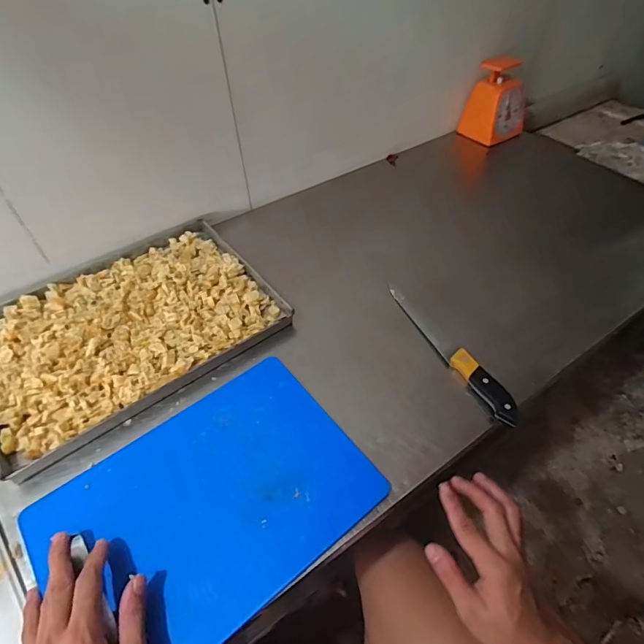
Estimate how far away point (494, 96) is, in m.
0.922
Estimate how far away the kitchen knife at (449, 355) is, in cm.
61.2
